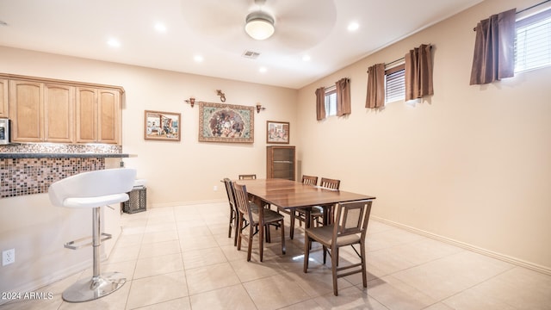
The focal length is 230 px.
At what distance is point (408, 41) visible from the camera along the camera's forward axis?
363cm

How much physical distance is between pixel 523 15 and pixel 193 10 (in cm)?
367

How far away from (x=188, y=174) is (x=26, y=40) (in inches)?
139

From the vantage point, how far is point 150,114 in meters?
5.04

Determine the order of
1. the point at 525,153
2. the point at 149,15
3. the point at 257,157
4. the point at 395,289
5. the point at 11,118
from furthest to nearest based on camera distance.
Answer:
the point at 257,157, the point at 11,118, the point at 149,15, the point at 525,153, the point at 395,289

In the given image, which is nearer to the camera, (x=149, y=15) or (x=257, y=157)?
(x=149, y=15)

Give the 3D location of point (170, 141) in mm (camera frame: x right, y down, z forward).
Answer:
(-2378, -303, 5242)

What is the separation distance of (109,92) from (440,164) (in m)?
5.76

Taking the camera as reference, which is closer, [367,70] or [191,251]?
[191,251]

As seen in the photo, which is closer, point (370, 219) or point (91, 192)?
point (91, 192)

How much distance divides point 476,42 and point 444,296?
9.40ft

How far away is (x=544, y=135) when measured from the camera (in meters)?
2.33

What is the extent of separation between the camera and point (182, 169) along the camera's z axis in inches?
211

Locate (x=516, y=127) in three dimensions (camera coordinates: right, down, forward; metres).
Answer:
(2.63, -0.30, 2.52)

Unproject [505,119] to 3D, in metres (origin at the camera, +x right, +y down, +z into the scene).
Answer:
(2.59, -0.40, 2.59)

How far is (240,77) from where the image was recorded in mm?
5672

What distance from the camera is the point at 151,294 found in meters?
1.95

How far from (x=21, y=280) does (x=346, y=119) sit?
499 cm

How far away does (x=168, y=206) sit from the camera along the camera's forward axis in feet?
17.0

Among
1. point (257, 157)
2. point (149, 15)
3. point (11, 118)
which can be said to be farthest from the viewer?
point (257, 157)

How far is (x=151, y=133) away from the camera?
504 cm

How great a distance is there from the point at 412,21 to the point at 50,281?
16.6ft

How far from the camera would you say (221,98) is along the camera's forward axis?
18.7ft
